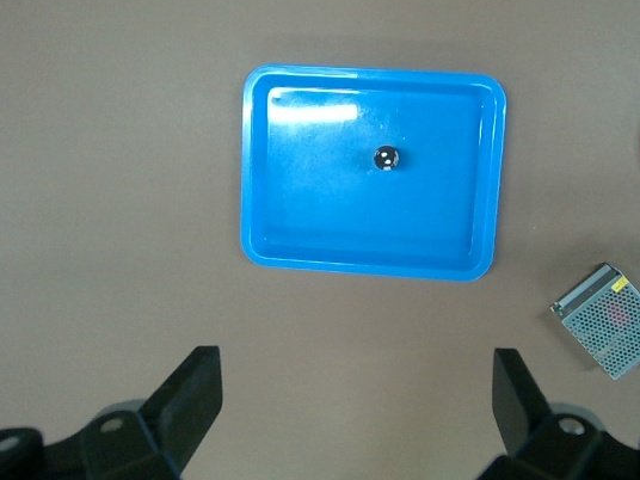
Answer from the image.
Operator: will need to grip the blue tray, how wide is it
Options: 33.4 centimeters | 71.3 centimeters | 152.2 centimeters | 15.7 centimeters
Robot: 33.4 centimeters
Operator: what is distance of the blue tray to the camera
Options: 63.2 centimeters | 29.1 centimeters | 137.2 centimeters
Robot: 63.2 centimeters
Operator: Range to the capacitor?
Options: 57.3 centimeters | 33.6 centimeters
Robot: 57.3 centimeters
